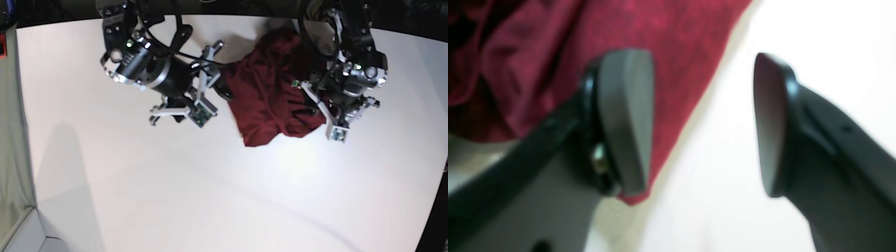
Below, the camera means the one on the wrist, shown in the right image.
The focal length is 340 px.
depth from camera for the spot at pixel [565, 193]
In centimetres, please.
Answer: The spot at pixel [565, 193] sits about 8 centimetres away.
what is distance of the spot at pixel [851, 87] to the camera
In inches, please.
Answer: I'd estimate 7 inches.
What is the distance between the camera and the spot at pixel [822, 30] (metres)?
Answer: Roughly 0.20 metres from the viewpoint.
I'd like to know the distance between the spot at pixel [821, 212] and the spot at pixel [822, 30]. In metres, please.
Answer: About 0.16 metres.
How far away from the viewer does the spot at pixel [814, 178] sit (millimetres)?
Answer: I'd say 77 millimetres.
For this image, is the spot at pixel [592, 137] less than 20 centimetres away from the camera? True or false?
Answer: True
